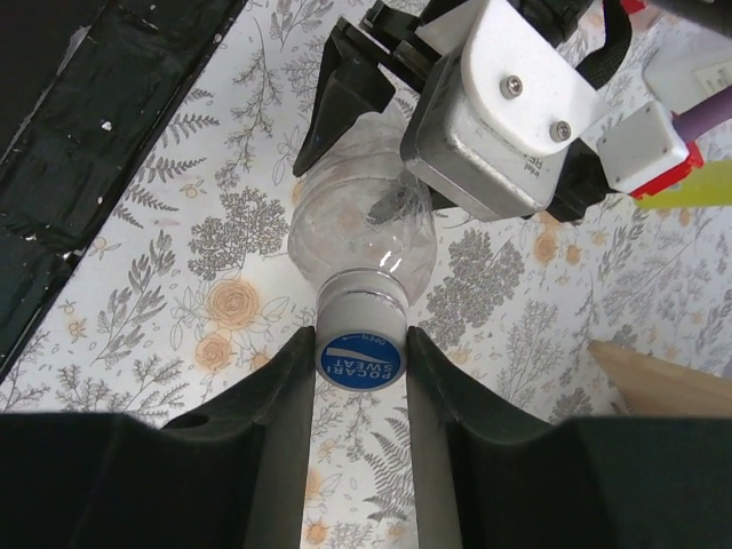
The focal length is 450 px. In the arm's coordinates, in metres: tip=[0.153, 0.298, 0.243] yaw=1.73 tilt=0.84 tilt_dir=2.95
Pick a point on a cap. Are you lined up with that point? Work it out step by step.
Cap: at (360, 343)
Going straight down, the gripper lands at: (362, 337)
Gap right in the picture ≈ -0.006 m
Gap up in the picture ≈ 0.002 m
Picture right, in the arm's axes = (cos(yaw), sin(yaw)) = (cos(1.73), sin(1.73)) = (-0.159, 0.987)
Picture up, in the arm's axes = (-sin(yaw), cos(yaw)) = (-0.987, -0.159)
Move = gap right · picture right + gap up · picture up = -0.006 · (-0.159, 0.987) + 0.002 · (-0.987, -0.159) = (-0.001, -0.006) m
Target = tip + move = (0.153, 0.298) + (-0.001, -0.006) = (0.152, 0.292) m
Distance to move = √((-0.001)² + (-0.006)²) = 0.006 m
Lined up (within 0.02 m)? 0.006 < 0.02, so yes
